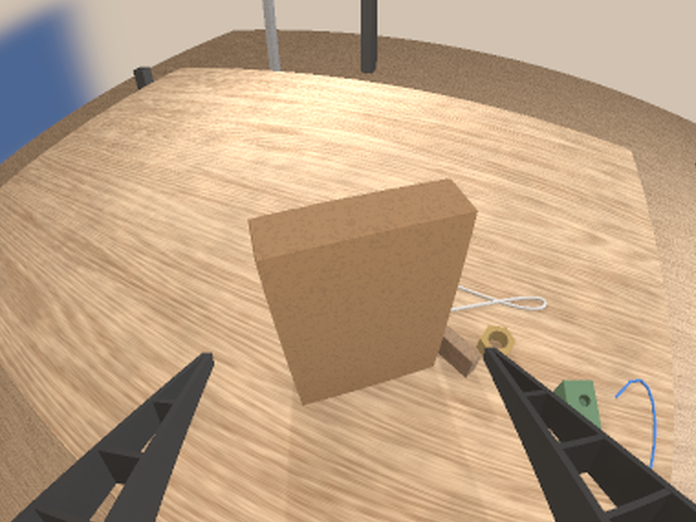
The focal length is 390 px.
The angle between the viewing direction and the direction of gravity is 43°.
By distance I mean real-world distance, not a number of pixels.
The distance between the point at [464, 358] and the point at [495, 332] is 6.5 centimeters.
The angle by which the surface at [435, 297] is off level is 90°.
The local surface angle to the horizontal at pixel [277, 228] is 0°.
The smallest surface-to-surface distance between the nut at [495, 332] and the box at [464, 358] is 1.8 centimeters.
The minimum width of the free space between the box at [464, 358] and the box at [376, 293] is 0.9 centimeters.
